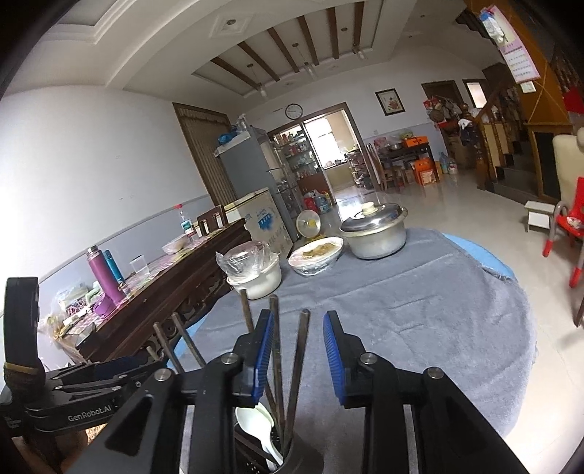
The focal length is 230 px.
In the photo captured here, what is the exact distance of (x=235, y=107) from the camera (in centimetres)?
358.1

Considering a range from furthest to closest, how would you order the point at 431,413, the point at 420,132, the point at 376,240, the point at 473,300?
1. the point at 420,132
2. the point at 376,240
3. the point at 473,300
4. the point at 431,413

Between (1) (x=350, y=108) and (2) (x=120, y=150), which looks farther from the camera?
(1) (x=350, y=108)

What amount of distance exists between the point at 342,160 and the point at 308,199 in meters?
1.304

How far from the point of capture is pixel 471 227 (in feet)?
5.244

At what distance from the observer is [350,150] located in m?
4.495

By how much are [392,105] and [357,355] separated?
5.190 metres

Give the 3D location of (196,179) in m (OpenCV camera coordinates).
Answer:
(-1.221, -0.956, 2.446)

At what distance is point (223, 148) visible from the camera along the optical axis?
2.919 m

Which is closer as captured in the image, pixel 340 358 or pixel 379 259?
pixel 340 358

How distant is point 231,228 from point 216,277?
283mm

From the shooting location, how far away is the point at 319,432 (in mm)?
234

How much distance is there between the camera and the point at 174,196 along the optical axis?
2.034 metres

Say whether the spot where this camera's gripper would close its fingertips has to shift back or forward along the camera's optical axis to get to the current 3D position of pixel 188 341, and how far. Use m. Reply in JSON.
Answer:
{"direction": "forward", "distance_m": 0.068}

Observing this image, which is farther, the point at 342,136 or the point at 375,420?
the point at 342,136

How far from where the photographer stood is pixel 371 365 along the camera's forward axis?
75mm

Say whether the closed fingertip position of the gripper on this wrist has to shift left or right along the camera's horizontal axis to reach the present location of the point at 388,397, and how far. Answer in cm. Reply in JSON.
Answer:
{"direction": "right", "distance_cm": 2.9}

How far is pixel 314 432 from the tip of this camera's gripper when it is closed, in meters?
0.230

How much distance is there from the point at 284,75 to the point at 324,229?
9.839ft

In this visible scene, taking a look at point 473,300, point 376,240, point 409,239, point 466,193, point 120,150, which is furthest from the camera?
point 466,193

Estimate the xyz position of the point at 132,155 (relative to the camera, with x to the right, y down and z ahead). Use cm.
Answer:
(-154.2, -96.3, 153.6)

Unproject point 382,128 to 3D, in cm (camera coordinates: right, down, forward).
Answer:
(180.6, -270.1, 388.6)

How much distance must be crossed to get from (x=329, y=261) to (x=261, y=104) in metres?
4.827

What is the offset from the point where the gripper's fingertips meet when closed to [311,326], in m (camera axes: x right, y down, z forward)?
(0.032, 0.111, 0.336)

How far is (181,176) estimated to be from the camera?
2.203m

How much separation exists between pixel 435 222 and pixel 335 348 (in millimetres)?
2429

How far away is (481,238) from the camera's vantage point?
137.9cm
